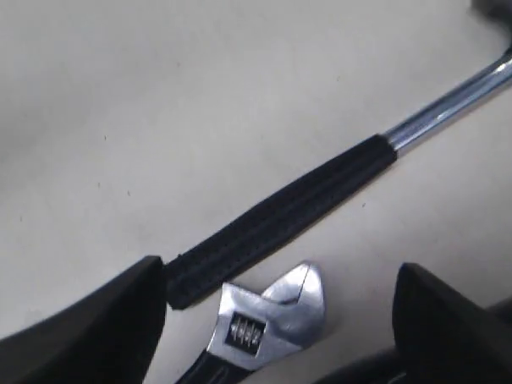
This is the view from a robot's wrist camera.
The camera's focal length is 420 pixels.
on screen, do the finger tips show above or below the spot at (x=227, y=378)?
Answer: above
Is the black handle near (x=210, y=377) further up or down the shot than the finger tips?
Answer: down
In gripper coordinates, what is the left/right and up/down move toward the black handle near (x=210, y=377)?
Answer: 2.9 cm to the left, 8.2 cm down
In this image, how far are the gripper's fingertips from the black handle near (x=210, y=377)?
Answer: roughly 10.3 cm
